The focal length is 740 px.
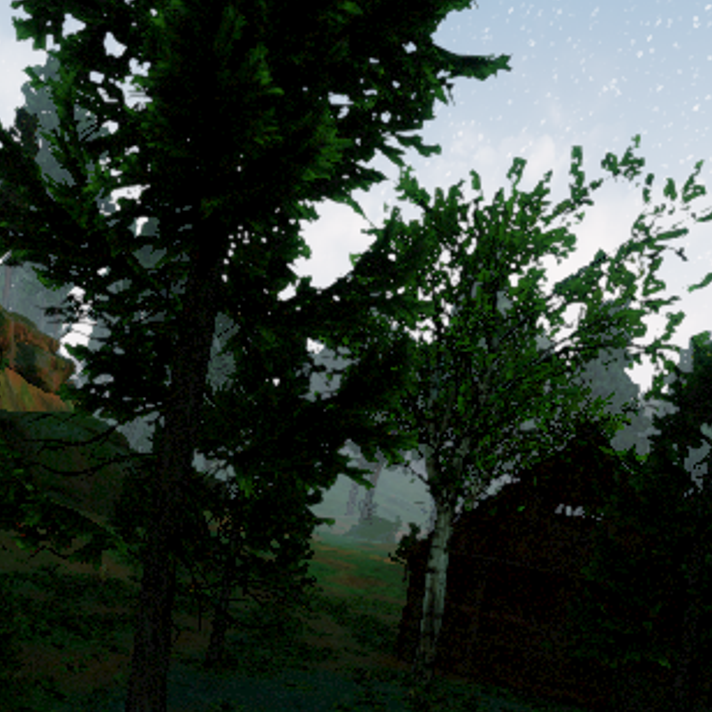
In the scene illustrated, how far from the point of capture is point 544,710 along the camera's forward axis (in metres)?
19.6

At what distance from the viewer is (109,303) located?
10179mm

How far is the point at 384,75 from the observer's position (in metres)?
9.44

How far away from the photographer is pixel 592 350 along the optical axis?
24538 mm

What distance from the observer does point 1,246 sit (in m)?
9.31

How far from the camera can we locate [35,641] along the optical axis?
1583 cm

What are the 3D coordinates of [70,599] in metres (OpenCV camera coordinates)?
(-8.81, 7.49, 20.89)

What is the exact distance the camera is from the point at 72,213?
8.21 m

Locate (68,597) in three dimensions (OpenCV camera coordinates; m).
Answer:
(-9.00, 7.52, 21.18)

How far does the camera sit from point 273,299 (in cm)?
1340

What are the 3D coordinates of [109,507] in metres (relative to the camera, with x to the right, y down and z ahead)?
(-13.47, 8.21, 38.20)

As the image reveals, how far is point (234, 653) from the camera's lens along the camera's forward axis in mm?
18394
